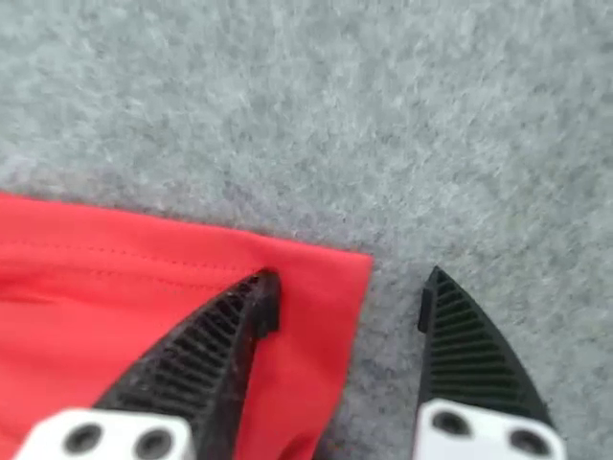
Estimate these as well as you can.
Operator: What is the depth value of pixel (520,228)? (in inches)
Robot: About 5.0 inches.
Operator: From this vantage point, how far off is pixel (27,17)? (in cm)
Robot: About 10.6 centimeters.
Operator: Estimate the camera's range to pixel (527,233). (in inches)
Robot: About 5.0 inches.
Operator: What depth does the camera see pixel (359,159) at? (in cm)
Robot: About 11.9 centimeters.
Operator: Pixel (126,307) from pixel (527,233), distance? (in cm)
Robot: About 11.7 centimeters.
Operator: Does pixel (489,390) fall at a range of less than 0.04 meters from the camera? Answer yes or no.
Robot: No.
